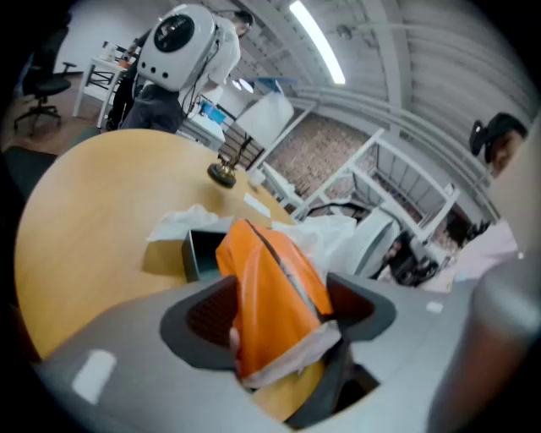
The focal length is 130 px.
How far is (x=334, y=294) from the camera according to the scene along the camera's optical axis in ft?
0.31

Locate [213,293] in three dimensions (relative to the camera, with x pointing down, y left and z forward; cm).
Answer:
(5.4, 4.2, 7.7)

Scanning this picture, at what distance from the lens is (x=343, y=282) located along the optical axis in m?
0.09

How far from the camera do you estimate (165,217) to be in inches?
8.78

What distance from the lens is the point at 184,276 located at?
18.7 centimetres

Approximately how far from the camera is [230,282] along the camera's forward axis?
98mm

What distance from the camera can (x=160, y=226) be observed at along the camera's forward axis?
20.5 centimetres

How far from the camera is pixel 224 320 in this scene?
87mm

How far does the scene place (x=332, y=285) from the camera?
0.322 ft

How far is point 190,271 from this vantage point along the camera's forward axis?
0.17 metres
